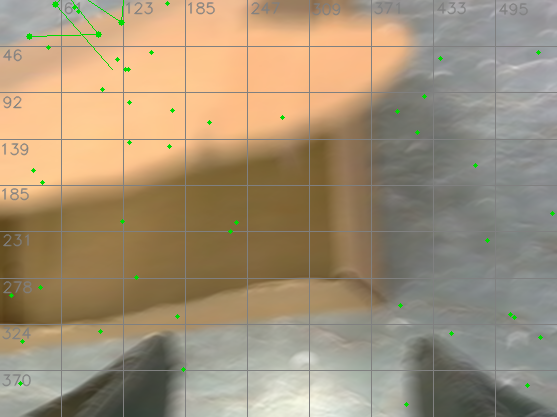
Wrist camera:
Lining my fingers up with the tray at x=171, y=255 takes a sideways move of 8 centimeters to the left.
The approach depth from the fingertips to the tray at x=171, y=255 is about 17 centimeters.
